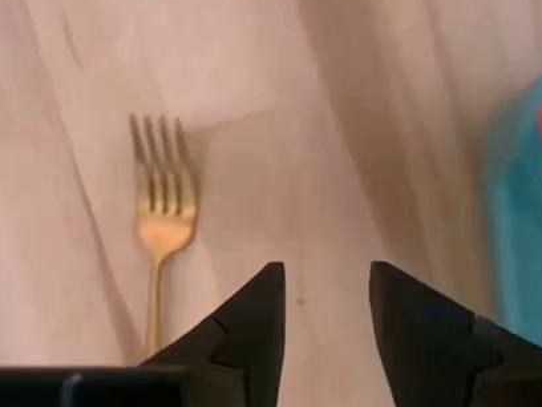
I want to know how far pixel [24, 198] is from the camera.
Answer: It's roughly 19.9 centimeters from the lens.
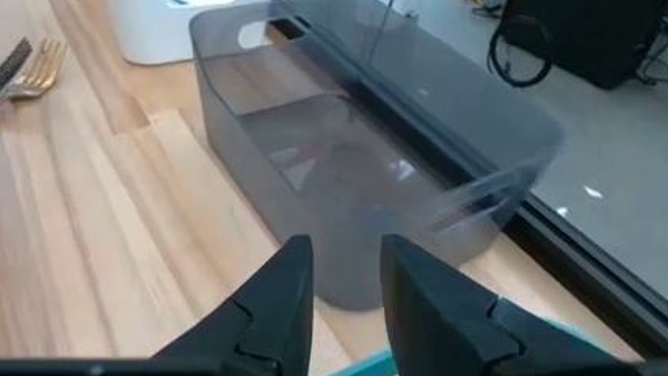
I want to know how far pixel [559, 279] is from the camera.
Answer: It's roughly 29.5 centimeters from the lens.
